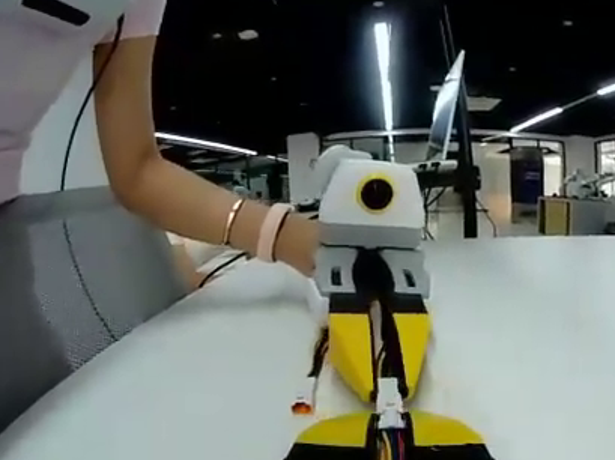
Report the depth value at the spot at pixel [128, 322]. Give it in metres. 0.30
Give the depth of the small orange plug at [299, 406] relative to the camera. Give it in metres. 0.14
At what distance from the camera does the spot at pixel [487, 90] appear, in metres? 3.89
Estimate depth: the spot at pixel [495, 136]. Give it in metres. 4.39
